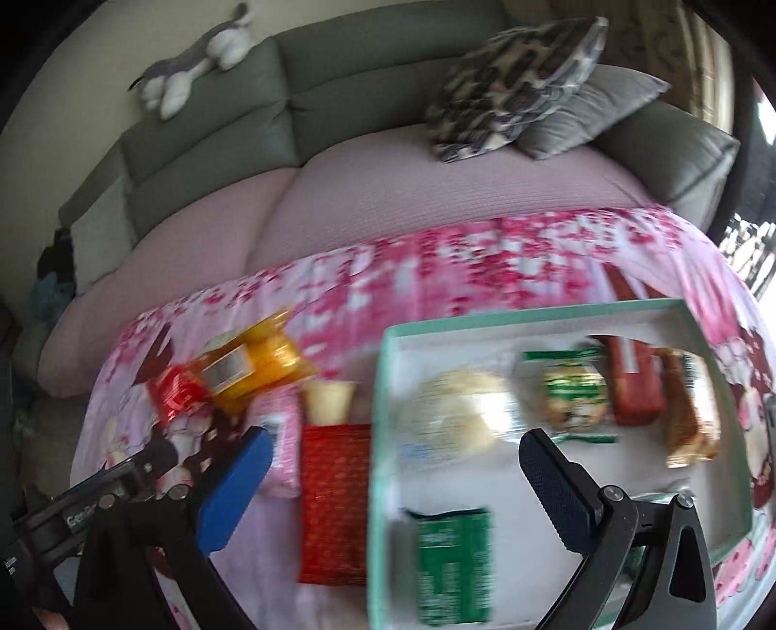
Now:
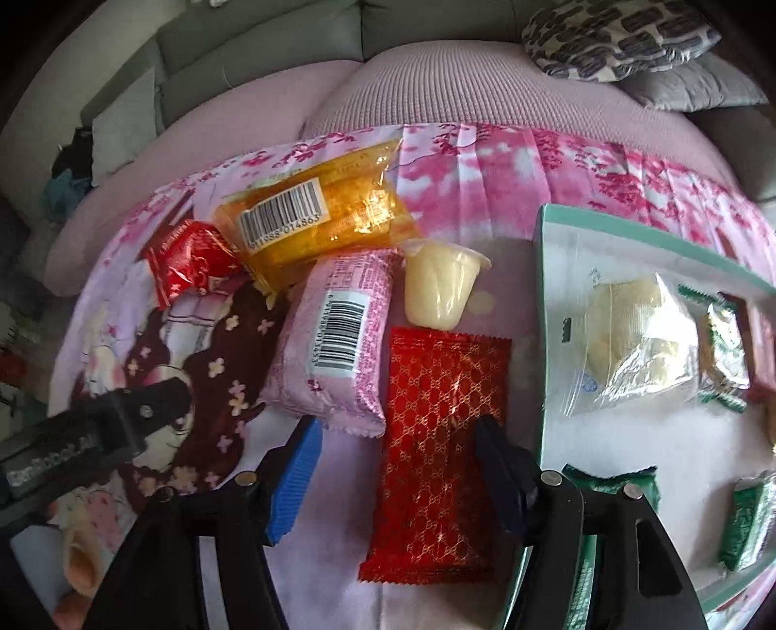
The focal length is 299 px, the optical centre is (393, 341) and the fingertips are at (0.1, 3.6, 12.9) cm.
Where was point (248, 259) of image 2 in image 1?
[214, 397]
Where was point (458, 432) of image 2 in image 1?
[346, 488]
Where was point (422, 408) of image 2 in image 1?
[322, 479]
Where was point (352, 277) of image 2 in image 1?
[273, 405]
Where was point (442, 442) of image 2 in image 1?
[336, 496]
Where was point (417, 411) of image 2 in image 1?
[319, 481]
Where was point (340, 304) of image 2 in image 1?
[267, 423]
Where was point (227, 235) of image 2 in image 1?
[199, 378]
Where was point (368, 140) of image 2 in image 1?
[290, 279]
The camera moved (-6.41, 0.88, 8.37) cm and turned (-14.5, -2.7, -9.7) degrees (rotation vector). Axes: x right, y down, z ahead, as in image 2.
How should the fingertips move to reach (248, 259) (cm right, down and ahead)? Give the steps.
In image 1: (214, 397)
Lens distortion: too large to triangulate
Depth by eye ≈ 14.1 cm
Right of the camera ≈ -7.7 cm
Down from the camera ≈ -4.4 cm
From the fingertips = (right, down, depth) - fingertips = (-7.7, -4.4, 14.1) - (0.1, 3.6, 12.9) = (-7.8, -8.0, 1.2) cm
Would the fingertips close on that exact spot? no
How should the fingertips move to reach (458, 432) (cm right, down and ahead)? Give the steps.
In image 1: (346, 488)
Lens distortion: too large to triangulate
Depth by eye ≈ 11.9 cm
Right of the camera ≈ 2.7 cm
Down from the camera ≈ 3.8 cm
From the fingertips = (right, down, depth) - fingertips = (2.7, 3.8, 11.9) - (0.1, 3.6, 12.9) = (2.6, 0.2, -1.0) cm
Would the fingertips close on that exact spot? maybe
